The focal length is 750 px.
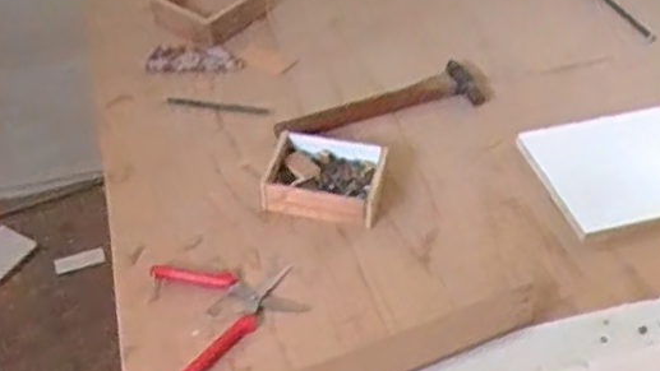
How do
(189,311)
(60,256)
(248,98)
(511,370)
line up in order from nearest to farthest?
(511,370), (189,311), (248,98), (60,256)

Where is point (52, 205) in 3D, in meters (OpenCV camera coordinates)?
(-0.703, 0.052, 1.907)

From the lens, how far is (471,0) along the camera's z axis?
1305 mm

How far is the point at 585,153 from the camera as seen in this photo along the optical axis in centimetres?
98.0

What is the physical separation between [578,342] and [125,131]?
2.216 feet

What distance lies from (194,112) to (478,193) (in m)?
0.42

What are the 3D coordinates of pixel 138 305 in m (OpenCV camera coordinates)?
(-0.211, 0.132, 0.831)

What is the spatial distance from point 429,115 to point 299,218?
0.26 metres

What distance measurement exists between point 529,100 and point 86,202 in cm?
127.7

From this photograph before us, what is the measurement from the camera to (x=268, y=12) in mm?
1160

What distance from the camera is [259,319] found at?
2.701 feet

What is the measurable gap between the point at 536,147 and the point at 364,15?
1.180 feet

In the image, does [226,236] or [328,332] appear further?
[226,236]

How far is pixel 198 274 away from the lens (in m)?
0.87

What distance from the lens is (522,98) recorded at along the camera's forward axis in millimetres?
1083

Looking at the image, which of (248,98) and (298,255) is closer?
(298,255)

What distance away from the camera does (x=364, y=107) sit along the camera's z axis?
1.06 m

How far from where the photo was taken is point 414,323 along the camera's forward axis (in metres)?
0.80

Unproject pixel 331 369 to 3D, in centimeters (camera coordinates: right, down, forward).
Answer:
(0.1, 18.7, 77.0)

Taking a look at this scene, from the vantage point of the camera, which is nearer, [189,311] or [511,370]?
[511,370]

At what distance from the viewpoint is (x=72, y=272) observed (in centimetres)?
180.8

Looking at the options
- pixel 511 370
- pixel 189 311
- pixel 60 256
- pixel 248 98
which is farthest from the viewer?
pixel 60 256

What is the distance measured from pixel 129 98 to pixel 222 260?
35.7 cm
